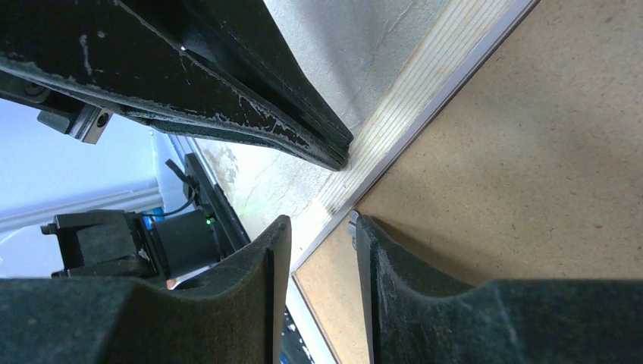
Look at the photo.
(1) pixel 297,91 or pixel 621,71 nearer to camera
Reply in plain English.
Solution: Looking at pixel 297,91 and pixel 621,71, what sits nearer the lens is pixel 621,71.
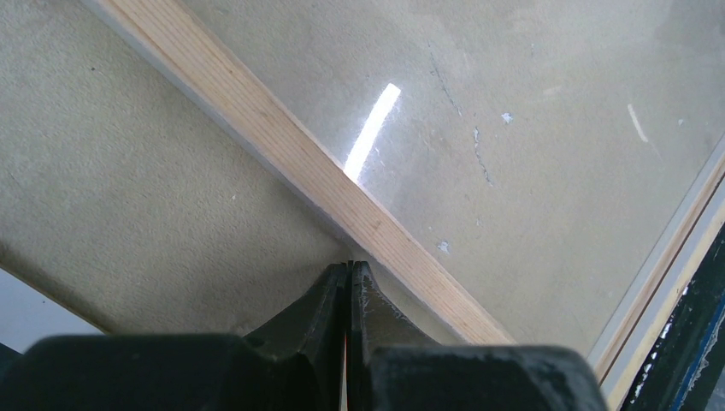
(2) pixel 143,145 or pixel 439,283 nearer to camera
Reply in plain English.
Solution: Looking at pixel 143,145 and pixel 439,283, what sits nearer the lens is pixel 143,145.
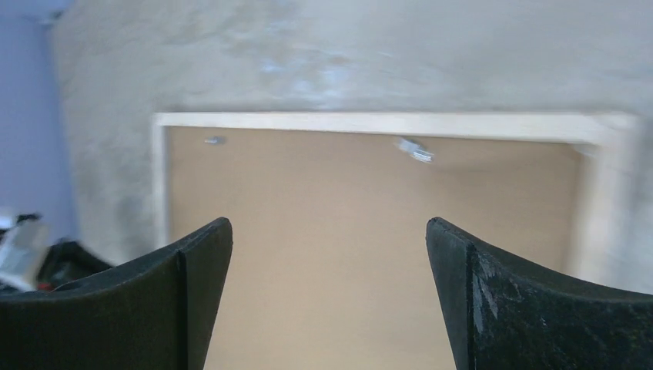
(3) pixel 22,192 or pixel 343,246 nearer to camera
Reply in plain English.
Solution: Looking at pixel 22,192 and pixel 343,246, what sits nearer the lens is pixel 343,246.
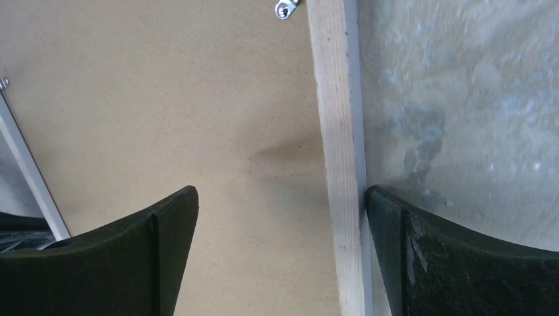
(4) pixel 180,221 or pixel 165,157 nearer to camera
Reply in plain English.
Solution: Looking at pixel 180,221 and pixel 165,157, what sits nearer the lens is pixel 180,221.
